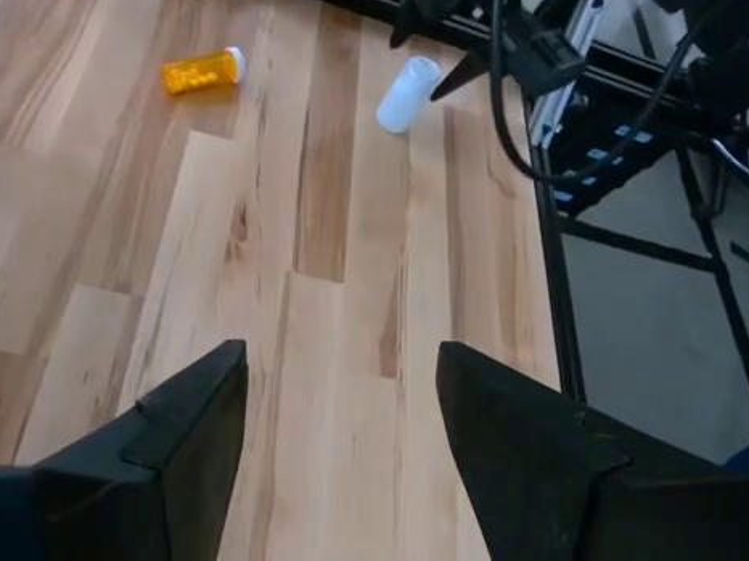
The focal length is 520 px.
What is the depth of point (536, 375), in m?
0.400
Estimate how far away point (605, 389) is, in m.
1.447
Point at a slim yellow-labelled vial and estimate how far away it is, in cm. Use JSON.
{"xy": [214, 69], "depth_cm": 41.7}
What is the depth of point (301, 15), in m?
0.500
